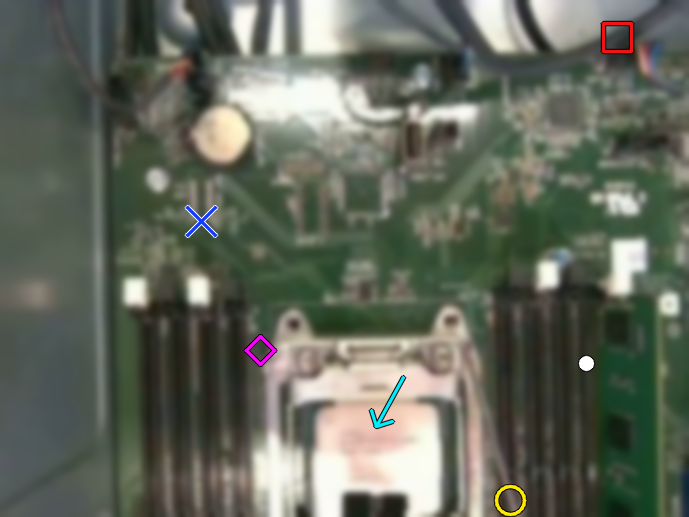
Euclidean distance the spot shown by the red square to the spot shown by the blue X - 6 in
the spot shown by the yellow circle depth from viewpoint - 8 in
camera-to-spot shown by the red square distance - 8 in
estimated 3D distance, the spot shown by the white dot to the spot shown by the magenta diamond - 5 in
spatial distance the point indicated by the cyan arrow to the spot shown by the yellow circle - 2 in
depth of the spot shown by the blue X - 8 in
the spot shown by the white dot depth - 8 in
